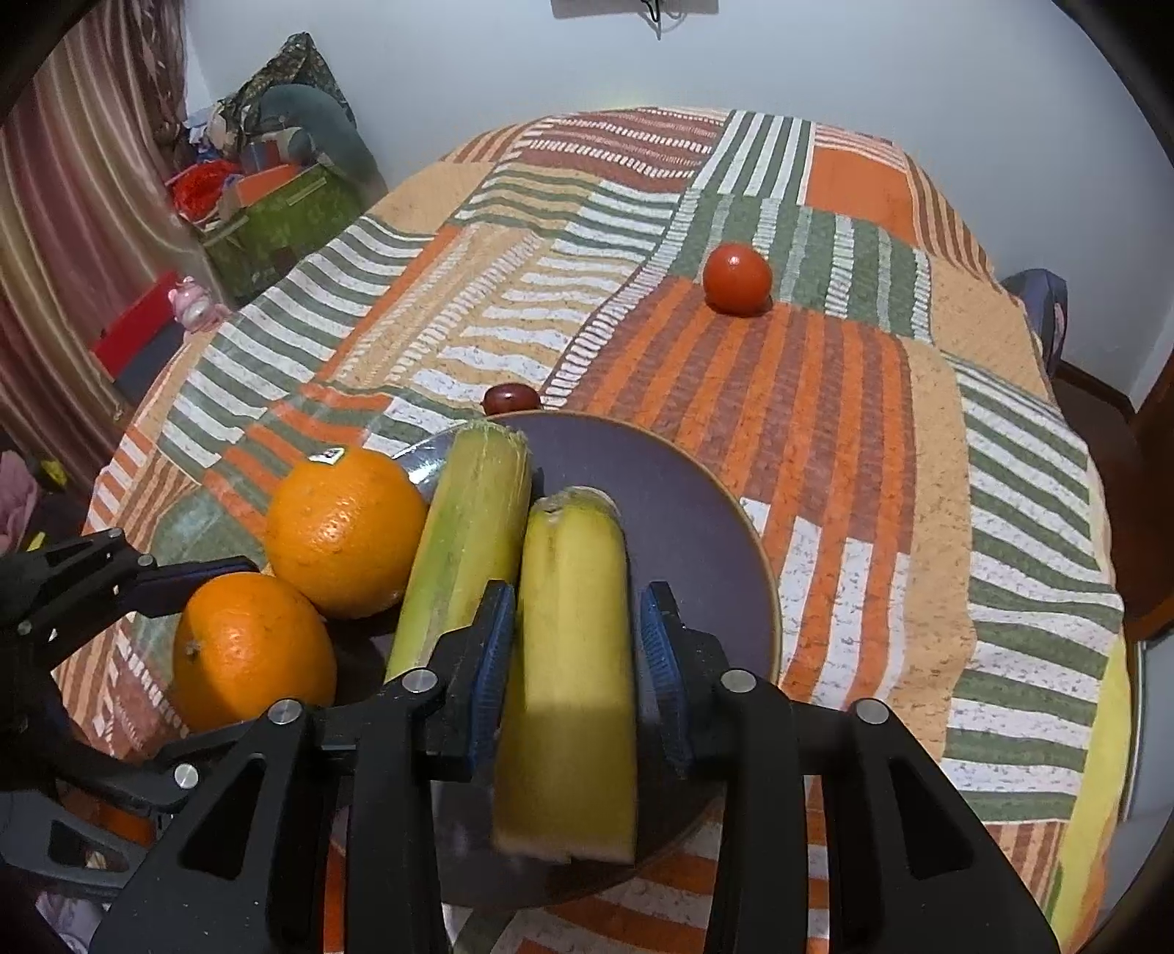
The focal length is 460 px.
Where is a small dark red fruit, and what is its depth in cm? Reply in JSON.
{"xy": [515, 395], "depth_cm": 21.4}
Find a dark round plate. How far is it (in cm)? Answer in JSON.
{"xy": [687, 534], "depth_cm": 15.7}
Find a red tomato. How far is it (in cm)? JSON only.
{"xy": [735, 279], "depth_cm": 24.9}
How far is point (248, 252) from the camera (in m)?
1.028
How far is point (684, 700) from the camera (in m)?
0.074
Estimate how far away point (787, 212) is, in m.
0.295
